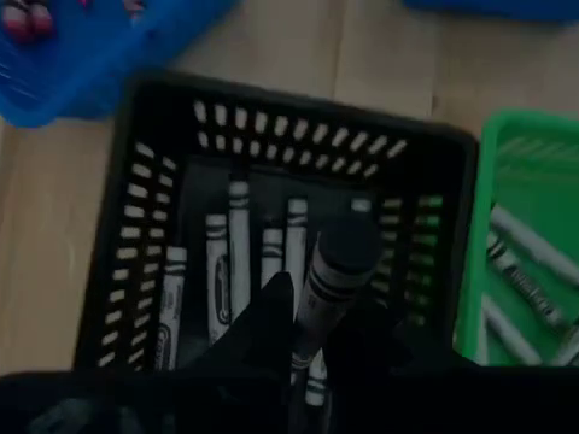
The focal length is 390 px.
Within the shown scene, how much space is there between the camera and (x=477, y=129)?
0.187 m

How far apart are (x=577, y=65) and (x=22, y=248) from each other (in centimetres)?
26.8

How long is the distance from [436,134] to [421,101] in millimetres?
66

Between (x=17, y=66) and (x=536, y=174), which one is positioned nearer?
(x=17, y=66)

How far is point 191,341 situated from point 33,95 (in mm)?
110

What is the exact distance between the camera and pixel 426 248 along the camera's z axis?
0.138 meters

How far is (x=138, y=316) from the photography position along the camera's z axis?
14.1 centimetres

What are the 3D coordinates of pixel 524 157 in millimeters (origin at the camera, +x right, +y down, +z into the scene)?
(86, -22, 147)

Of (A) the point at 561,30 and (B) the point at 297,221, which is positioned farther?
(A) the point at 561,30

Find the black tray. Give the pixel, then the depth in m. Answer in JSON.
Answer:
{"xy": [145, 217], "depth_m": 0.135}

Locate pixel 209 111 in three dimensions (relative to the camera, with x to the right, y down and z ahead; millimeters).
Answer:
(-26, -34, 127)

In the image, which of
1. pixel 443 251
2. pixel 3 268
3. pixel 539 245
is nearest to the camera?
pixel 443 251

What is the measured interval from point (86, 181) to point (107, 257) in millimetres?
64

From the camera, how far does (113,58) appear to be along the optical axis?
11.0 centimetres

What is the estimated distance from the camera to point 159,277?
15.6 centimetres

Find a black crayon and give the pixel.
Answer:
(332, 280)

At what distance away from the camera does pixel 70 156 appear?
0.161 m

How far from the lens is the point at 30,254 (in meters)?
0.158

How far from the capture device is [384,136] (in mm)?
130
